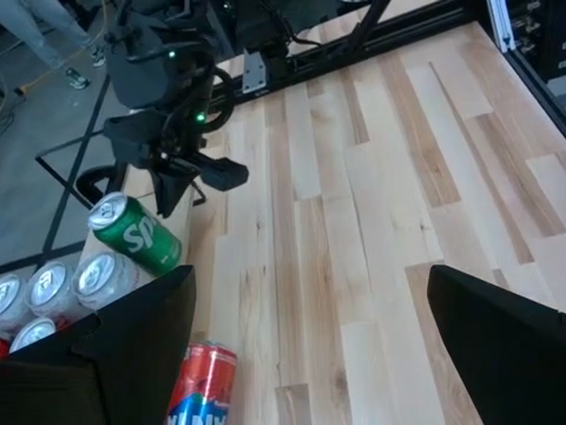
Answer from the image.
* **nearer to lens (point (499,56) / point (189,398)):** point (189,398)
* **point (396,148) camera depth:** 571mm
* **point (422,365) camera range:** 392mm
